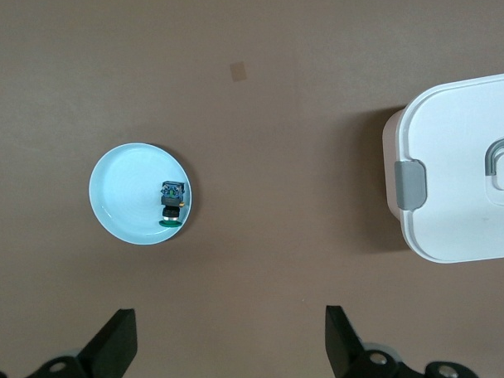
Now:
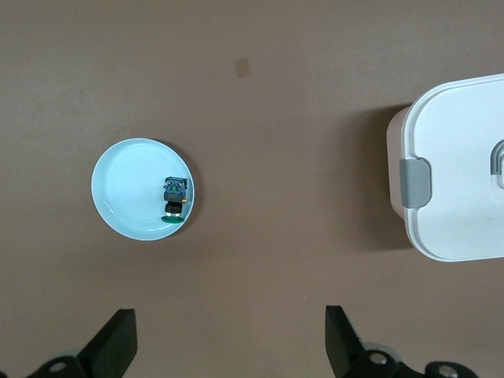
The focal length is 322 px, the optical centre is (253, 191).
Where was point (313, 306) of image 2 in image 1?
[312, 308]
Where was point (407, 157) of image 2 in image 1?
[402, 159]
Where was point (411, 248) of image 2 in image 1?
[408, 249]
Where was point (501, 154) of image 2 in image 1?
[496, 155]
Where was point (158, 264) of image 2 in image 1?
[157, 267]
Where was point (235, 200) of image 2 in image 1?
[233, 203]
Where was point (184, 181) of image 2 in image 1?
[181, 185]
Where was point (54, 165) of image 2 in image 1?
[52, 170]
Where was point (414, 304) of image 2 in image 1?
[413, 305]
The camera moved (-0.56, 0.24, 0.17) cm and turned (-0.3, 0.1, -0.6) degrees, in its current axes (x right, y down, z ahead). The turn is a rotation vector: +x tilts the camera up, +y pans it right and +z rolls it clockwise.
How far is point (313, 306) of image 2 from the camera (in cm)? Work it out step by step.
Match in image 1: (312, 308)
Lens distortion: small
With the camera's turn undone = (312, 308) rotated by (0.3, -0.1, 0.6) degrees = (310, 307)
Shift in x = 310 - 313 = -3 px, too small to triangulate
Estimated depth ≈ 61.6 cm
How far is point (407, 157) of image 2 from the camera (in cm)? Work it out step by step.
Match in image 1: (402, 159)
Lens distortion: small
With the camera's turn undone = (402, 159) rotated by (0.3, -0.1, 0.6) degrees = (402, 159)
Shift in x = 402 - 407 = -5 px, too small to triangulate
Estimated depth ≈ 40.8 cm
